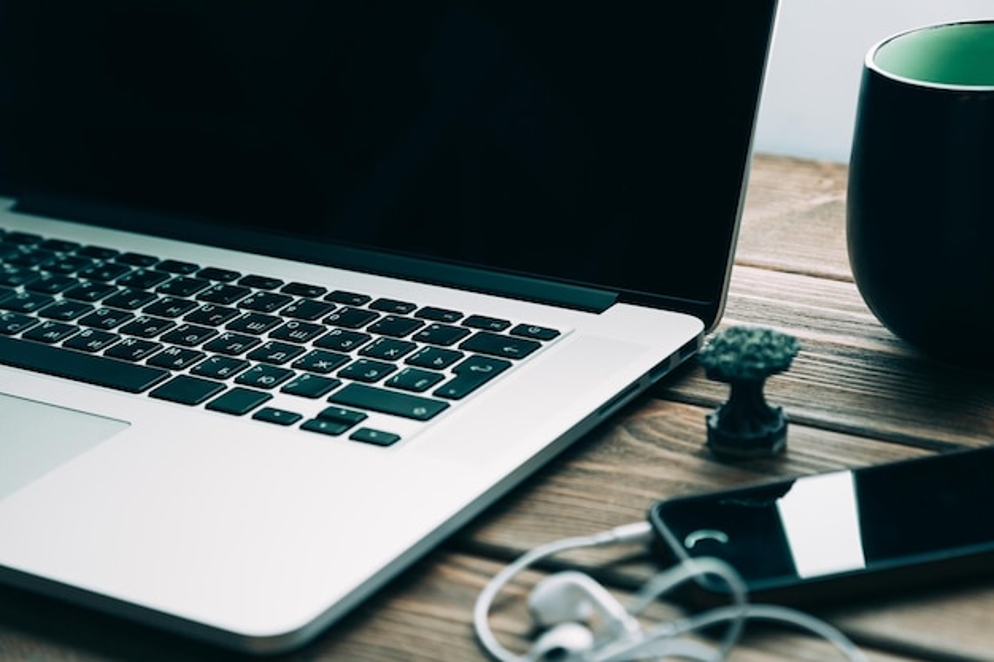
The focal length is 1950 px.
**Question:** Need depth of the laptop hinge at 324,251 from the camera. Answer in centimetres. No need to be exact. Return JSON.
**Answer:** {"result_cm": 65}

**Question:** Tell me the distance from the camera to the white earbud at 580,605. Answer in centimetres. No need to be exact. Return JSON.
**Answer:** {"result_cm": 46}

